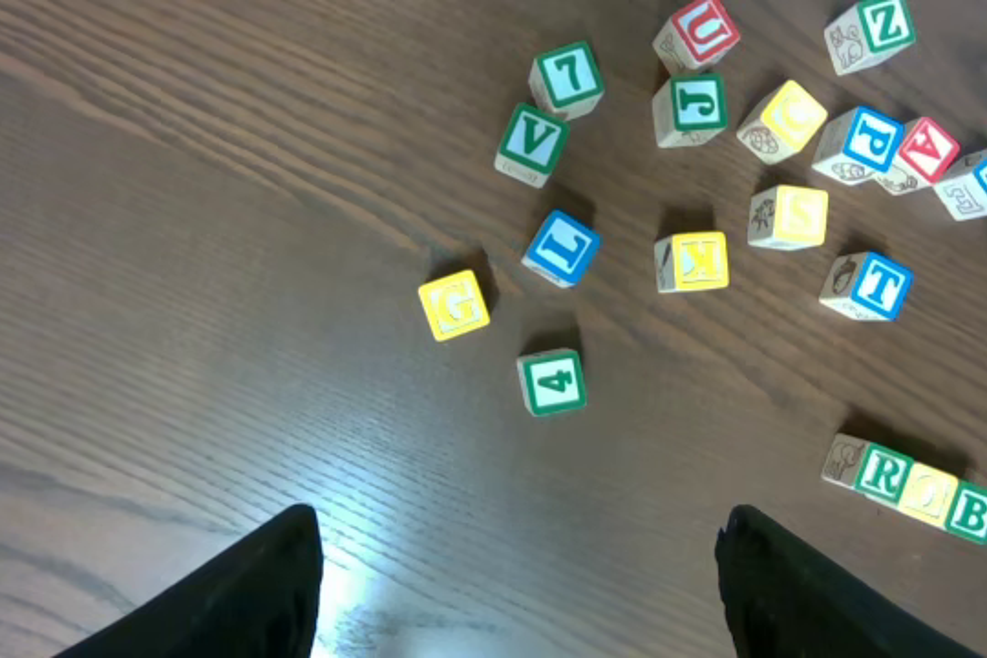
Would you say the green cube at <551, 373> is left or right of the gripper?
right
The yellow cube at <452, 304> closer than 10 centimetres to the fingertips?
No.
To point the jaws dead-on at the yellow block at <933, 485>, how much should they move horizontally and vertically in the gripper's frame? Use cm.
23.9 to the right, 15.5 down
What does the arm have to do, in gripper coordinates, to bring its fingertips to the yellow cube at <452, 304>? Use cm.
3.3 to the left, 5.1 down, 21.2 forward
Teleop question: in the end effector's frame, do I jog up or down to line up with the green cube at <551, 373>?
down
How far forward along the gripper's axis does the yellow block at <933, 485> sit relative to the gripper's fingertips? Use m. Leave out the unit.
0.193
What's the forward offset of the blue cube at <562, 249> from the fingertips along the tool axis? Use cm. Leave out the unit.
23.0
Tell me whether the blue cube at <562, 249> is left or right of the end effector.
right
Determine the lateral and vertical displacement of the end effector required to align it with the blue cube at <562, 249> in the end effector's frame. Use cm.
2.4 to the right, 2.8 down
